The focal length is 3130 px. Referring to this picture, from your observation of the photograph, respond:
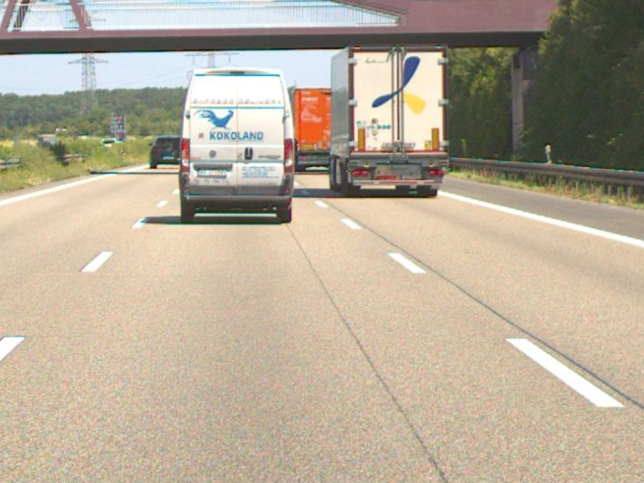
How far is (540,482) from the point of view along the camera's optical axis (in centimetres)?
1386

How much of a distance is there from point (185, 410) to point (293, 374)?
2.52 m

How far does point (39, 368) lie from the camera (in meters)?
20.2

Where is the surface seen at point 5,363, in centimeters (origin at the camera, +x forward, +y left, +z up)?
(2030, 205, -79)

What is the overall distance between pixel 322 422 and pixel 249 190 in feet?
123

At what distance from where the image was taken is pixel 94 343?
22584mm

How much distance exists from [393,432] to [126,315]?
34.3ft

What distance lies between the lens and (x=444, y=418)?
667 inches

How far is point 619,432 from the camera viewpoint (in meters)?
16.3

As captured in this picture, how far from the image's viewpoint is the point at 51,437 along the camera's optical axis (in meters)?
15.6

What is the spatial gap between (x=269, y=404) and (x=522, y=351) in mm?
4400

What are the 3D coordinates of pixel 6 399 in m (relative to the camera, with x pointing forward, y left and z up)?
(17.82, 1.79, -0.89)

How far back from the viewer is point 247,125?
2130 inches

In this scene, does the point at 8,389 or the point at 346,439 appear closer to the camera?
the point at 346,439

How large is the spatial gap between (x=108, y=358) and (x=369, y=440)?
582 cm

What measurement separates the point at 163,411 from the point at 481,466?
10.1 feet

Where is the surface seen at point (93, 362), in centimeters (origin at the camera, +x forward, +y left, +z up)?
(2051, 150, -79)

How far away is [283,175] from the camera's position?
54124 millimetres

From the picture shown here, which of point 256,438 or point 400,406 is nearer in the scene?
point 256,438

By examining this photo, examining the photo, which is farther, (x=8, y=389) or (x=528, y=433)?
(x=8, y=389)

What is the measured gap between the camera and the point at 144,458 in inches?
579
